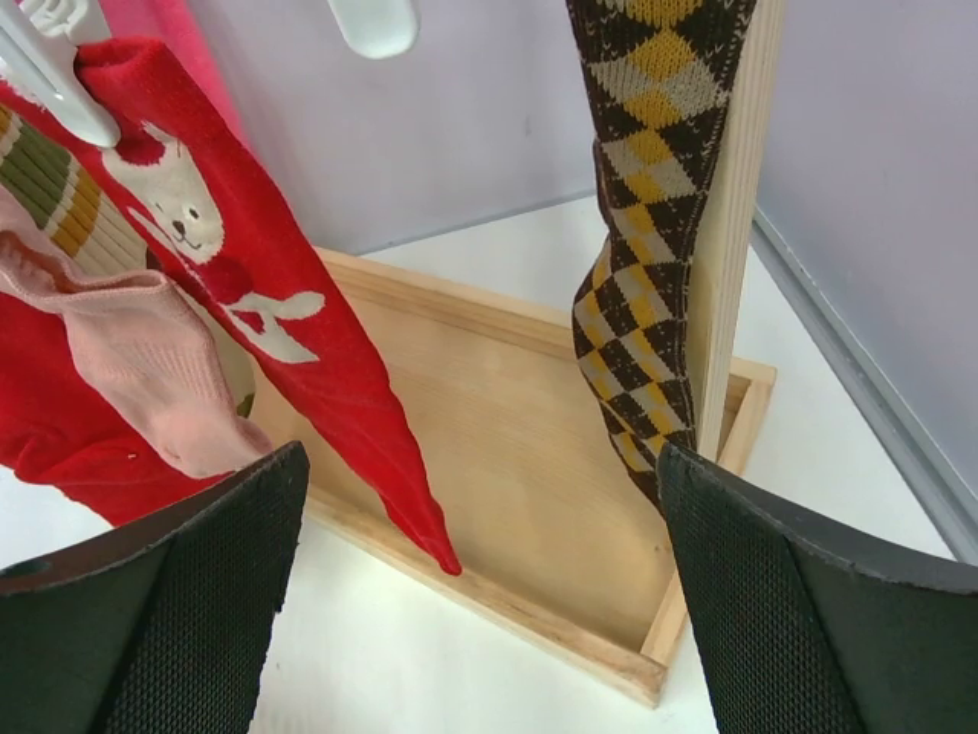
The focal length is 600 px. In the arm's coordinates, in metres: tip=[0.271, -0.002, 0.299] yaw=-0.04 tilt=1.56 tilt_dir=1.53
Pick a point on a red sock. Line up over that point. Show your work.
Red sock: at (66, 439)
Where the gripper would land: (583, 692)
Gap right in the picture ≈ -0.198 m
Gap up in the picture ≈ 0.064 m
Picture right, in the arm's axes = (cos(yaw), sin(yaw)) = (cos(-0.04), sin(-0.04)) = (0.999, -0.040)
Picture up, in the arm's axes = (-sin(yaw), cos(yaw)) = (0.040, 0.999)
Move = gap right · picture right + gap up · picture up = -0.198 · (0.999, -0.040) + 0.064 · (0.040, 0.999) = (-0.195, 0.072) m
New position = tip + move = (0.271, -0.002) + (-0.195, 0.072) = (0.076, 0.070) m
Length of the move = √((-0.195)² + 0.072²) = 0.208 m
Lined up already (within 0.02 m)? 0.208 ≥ 0.02, so no
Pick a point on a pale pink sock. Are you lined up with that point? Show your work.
Pale pink sock: at (144, 350)
Where the gripper would land: (583, 692)
Gap right in the picture ≈ -0.124 m
Gap up in the picture ≈ 0.061 m
Picture right, in the arm's axes = (cos(yaw), sin(yaw)) = (cos(-0.04), sin(-0.04)) = (0.999, -0.040)
Picture up, in the arm's axes = (-sin(yaw), cos(yaw)) = (0.040, 0.999)
Move = gap right · picture right + gap up · picture up = -0.124 · (0.999, -0.040) + 0.061 · (0.040, 0.999) = (-0.121, 0.066) m
New position = tip + move = (0.271, -0.002) + (-0.121, 0.066) = (0.150, 0.064) m
Length of the move = √((-0.121)² + 0.066²) = 0.138 m
Lined up (within 0.02 m)? 0.138 ≥ 0.02, so no
